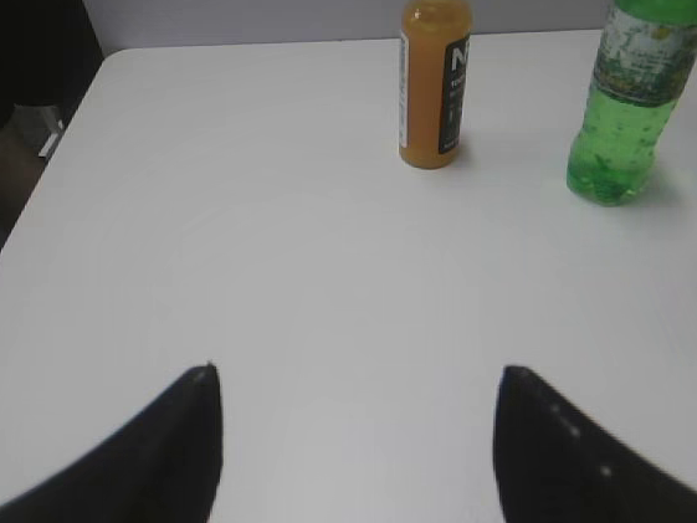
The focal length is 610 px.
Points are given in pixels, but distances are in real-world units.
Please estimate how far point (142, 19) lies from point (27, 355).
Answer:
Roughly 0.379 m
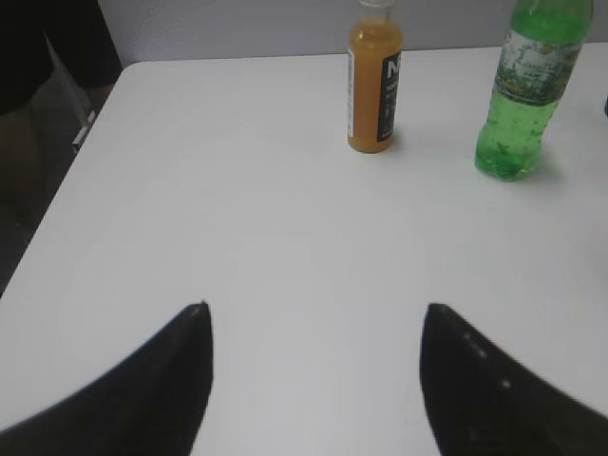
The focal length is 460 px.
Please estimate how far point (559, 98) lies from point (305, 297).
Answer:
Roughly 0.268 m
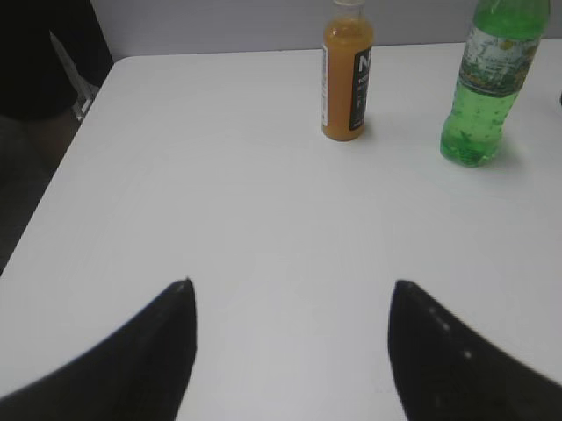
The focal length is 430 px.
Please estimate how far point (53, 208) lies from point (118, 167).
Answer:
Roughly 0.077 m
